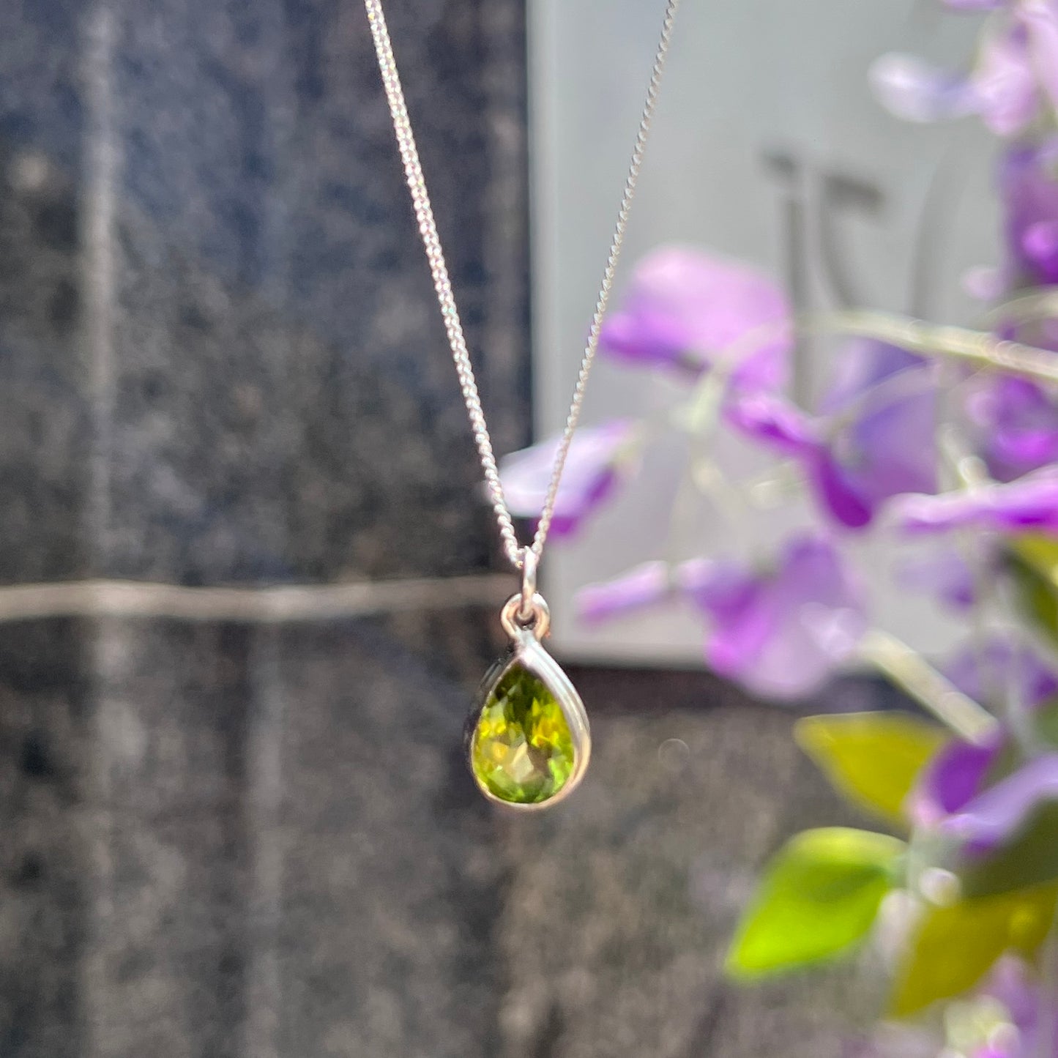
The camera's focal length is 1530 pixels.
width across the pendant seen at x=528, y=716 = 8 millimetres.
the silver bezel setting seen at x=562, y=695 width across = 8 millimetres.
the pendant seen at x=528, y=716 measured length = 18 millimetres.
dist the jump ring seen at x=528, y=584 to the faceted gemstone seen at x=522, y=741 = 11 millimetres.
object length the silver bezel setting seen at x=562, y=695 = 15 millimetres.
